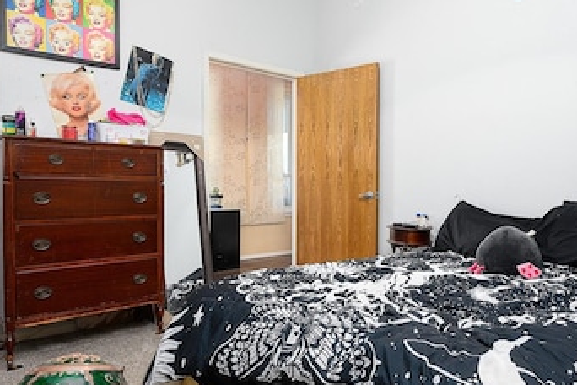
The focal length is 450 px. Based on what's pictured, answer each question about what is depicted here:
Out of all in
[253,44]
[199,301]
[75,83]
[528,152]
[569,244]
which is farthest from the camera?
[253,44]

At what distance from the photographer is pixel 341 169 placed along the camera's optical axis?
395 cm

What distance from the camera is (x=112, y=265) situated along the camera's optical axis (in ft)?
9.90

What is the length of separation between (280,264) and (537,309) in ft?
13.6

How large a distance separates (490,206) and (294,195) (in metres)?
2.01

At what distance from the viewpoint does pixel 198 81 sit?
3.84 meters

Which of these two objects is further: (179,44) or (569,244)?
(179,44)

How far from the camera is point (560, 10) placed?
2527 mm

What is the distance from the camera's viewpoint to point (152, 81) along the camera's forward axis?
3.63m

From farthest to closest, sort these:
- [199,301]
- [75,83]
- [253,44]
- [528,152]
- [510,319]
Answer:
[253,44] > [75,83] > [528,152] > [199,301] > [510,319]

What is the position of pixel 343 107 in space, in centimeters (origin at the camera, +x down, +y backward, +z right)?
(-74, -392, 51)

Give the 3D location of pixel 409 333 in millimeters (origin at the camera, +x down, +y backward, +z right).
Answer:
(393, -1211, 342)

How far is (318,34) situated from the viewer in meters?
4.51

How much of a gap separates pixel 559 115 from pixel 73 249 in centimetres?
301

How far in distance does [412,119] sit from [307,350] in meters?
2.67

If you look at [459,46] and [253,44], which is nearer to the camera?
[459,46]

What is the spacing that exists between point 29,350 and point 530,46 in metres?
3.60

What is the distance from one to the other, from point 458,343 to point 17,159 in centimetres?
254

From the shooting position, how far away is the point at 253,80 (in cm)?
584

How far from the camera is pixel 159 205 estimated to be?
318 cm

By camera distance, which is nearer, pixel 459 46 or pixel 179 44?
pixel 459 46

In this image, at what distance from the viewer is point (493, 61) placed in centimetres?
292

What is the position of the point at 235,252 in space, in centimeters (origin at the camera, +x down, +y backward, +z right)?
(60, -468, -48)
